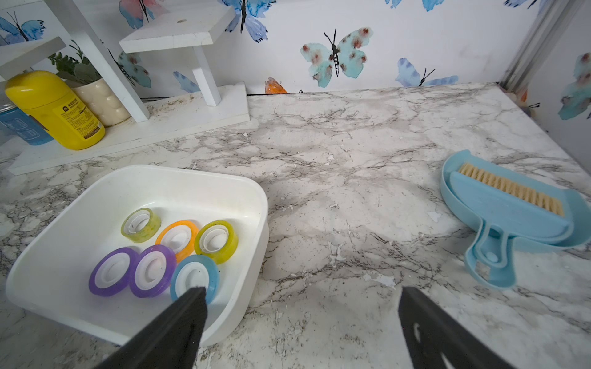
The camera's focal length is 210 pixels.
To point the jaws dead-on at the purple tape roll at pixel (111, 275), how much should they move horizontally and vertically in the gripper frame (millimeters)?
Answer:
Left 231 millimeters; down 122 millimeters
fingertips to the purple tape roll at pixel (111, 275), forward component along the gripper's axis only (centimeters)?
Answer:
~11.6 centimeters
